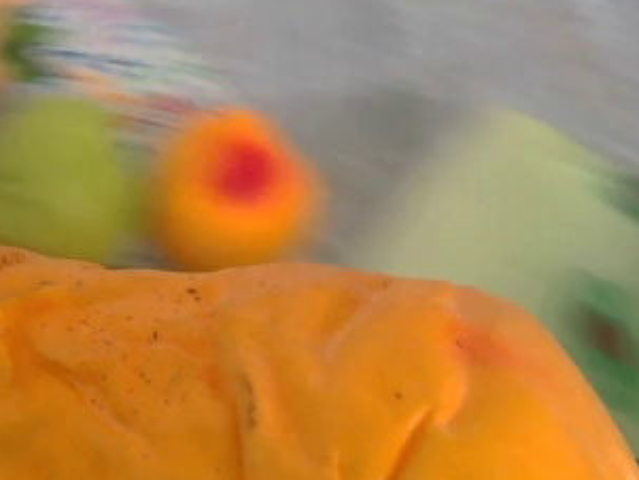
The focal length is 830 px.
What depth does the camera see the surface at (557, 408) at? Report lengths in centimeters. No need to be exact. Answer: I'd say 7 centimeters.
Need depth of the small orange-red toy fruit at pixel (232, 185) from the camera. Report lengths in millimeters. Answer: Looks like 289 millimeters.
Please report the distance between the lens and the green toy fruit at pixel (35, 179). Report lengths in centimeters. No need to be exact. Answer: About 25 centimeters.
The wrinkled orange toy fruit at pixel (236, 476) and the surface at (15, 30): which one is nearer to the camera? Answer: The wrinkled orange toy fruit at pixel (236, 476) is closer.
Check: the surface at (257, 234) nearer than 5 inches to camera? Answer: No
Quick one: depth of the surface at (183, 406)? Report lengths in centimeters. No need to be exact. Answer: The depth is 6 centimeters.
